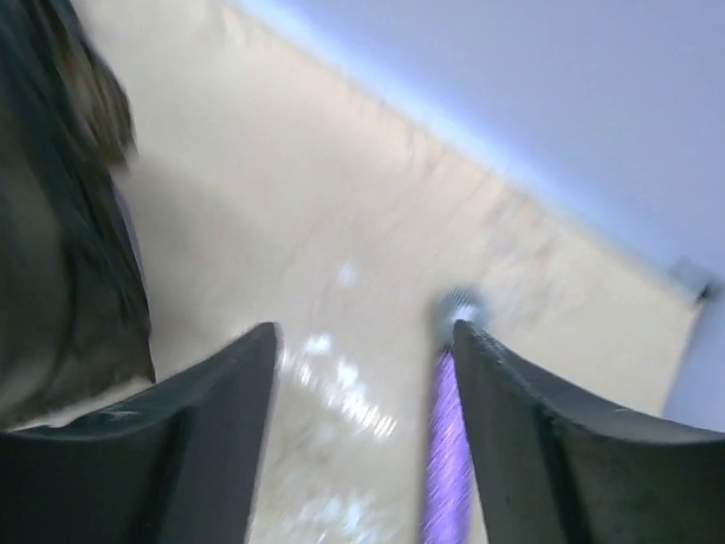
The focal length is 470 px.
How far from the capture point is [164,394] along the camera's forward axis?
0.088 m

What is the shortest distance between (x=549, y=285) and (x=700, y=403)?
0.630ft

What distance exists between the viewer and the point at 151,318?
397 millimetres

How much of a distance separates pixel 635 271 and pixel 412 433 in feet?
0.984

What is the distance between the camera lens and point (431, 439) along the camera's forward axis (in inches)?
15.57

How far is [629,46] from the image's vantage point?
0.343m

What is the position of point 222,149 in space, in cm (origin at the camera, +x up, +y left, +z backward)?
(11.6, 13.2, -44.1)

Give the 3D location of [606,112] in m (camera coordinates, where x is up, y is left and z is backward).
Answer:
(0.139, -0.212, -0.400)

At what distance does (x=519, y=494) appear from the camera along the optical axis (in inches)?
3.39

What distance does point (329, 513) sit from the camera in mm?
388

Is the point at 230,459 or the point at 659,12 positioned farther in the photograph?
the point at 659,12

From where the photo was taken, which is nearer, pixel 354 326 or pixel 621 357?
pixel 354 326

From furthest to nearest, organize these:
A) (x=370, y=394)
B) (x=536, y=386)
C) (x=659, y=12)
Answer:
(x=370, y=394)
(x=659, y=12)
(x=536, y=386)

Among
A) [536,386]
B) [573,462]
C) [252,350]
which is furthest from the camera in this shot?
[252,350]

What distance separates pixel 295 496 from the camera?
0.386 meters

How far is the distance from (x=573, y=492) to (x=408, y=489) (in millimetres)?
375

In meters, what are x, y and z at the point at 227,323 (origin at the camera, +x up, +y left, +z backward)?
(-0.045, 0.117, -0.406)

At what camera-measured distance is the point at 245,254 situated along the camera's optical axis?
0.422 meters

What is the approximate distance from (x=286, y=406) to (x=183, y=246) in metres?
0.167

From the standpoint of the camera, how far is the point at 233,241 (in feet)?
1.388

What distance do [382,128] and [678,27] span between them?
25.5 centimetres

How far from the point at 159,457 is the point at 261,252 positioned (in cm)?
36.6

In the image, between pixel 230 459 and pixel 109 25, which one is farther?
pixel 109 25
